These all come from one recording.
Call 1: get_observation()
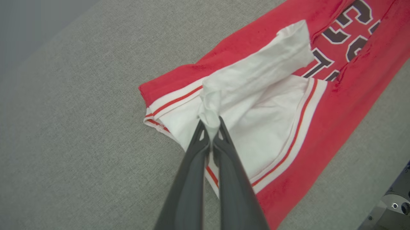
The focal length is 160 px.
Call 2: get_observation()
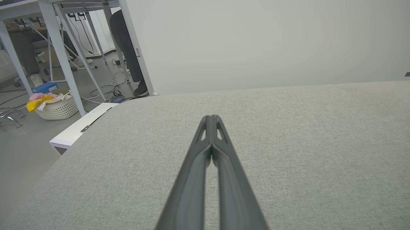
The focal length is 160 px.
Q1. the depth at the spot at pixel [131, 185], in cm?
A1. From where the picture was taken, the spot at pixel [131, 185] is about 24.4 cm away.

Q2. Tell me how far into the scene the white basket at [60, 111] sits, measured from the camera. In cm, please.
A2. The white basket at [60, 111] lies at roughly 110.0 cm from the camera.

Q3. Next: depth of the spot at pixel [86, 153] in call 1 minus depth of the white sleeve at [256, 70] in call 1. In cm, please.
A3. The depth of the spot at pixel [86, 153] in call 1 exceeds that of the white sleeve at [256, 70] in call 1 by 3.1 cm.

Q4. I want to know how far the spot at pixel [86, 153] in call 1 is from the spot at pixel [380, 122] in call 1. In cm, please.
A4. The spot at pixel [86, 153] in call 1 and the spot at pixel [380, 122] in call 1 sit about 33.8 cm from each other.

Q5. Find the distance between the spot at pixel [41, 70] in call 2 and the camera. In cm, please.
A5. The depth of the spot at pixel [41, 70] in call 2 is 201.7 cm.

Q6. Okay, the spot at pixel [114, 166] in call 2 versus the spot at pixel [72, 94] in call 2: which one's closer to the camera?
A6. Looking at the spot at pixel [114, 166] in call 2 and the spot at pixel [72, 94] in call 2, what sits nearer the lens is the spot at pixel [114, 166] in call 2.

